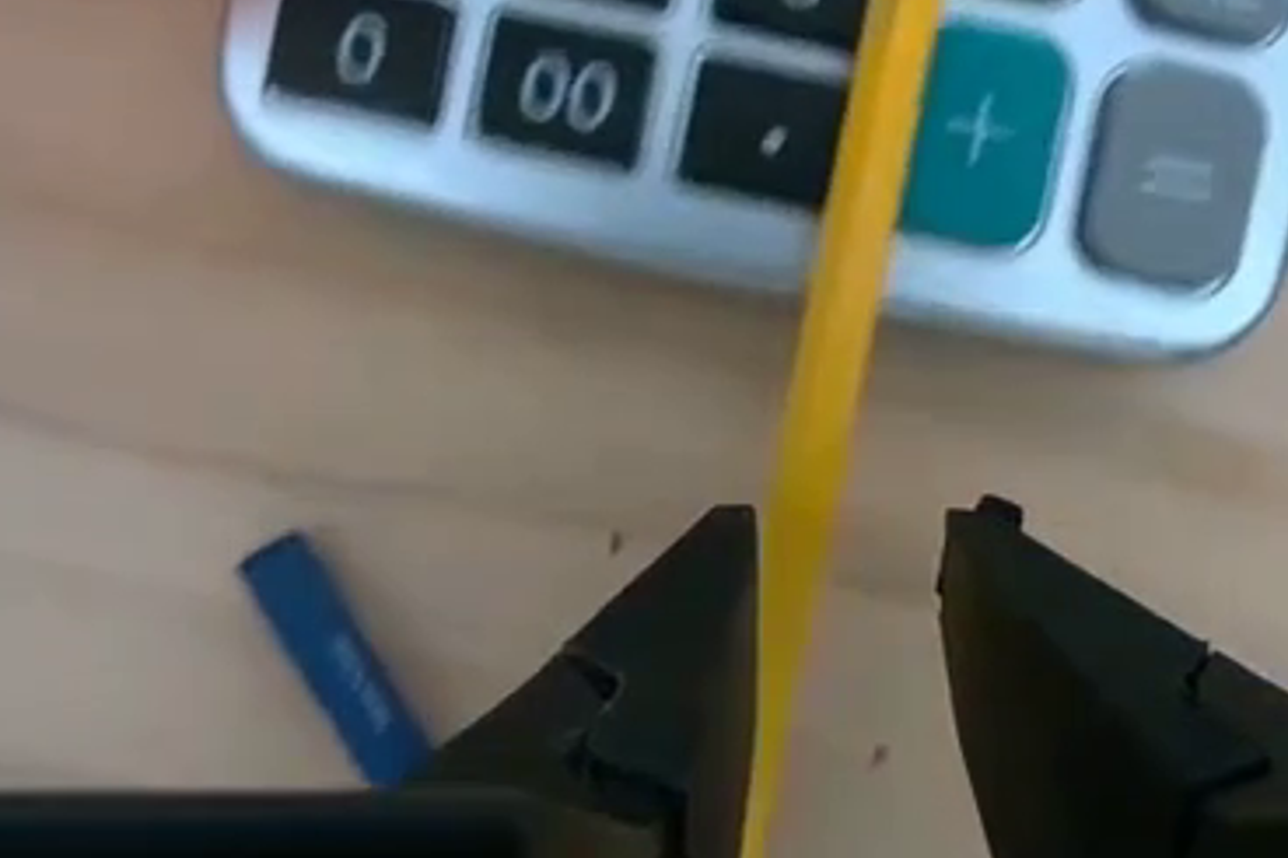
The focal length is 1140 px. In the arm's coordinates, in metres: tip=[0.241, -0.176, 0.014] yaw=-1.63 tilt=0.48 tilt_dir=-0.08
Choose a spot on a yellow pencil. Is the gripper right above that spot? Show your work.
Yellow pencil: at (827, 404)
Going straight down, the gripper lands at: (843, 539)
Offset right in the picture ≈ -0.003 m
Offset up in the picture ≈ 0.014 m
Picture right, in the arm's axes = (cos(yaw), sin(yaw)) = (cos(-1.63), sin(-1.63)) = (-0.059, -0.998)
Picture up, in the arm's axes = (-sin(yaw), cos(yaw)) = (0.998, -0.059)
Move = offset right × picture right + offset up × picture up = -0.003 × (-0.059, -0.998) + 0.014 × (0.998, -0.059) = (0.014, 0.002) m
New position = tip + move = (0.241, -0.176) + (0.014, 0.002) = (0.255, -0.174) m
Length of the move = √(0.014² + 0.002²) = 0.014 m
Lined up (within 0.02 m)? 0.014 < 0.02, so yes
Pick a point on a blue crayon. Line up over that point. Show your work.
Blue crayon: at (285, 572)
Going straight down, the gripper lands at: (843, 539)
Offset right in the picture ≈ -0.062 m
Offset up in the picture ≈ -0.004 m
Picture right, in the arm's axes = (cos(yaw), sin(yaw)) = (cos(-1.63), sin(-1.63)) = (-0.059, -0.998)
Picture up, in the arm's axes = (-sin(yaw), cos(yaw)) = (0.998, -0.059)
Move = offset right × picture right + offset up × picture up = -0.062 × (-0.059, -0.998) + (-0.004) × (0.998, -0.059) = (0.000, 0.062) m
New position = tip + move = (0.241, -0.176) + (0.000, 0.062) = (0.241, -0.114) m
Length of the move = √(0.000² + 0.062²) = 0.062 m
Lined up before the move (within 0.02 m)? 0.062 ≥ 0.02, so no
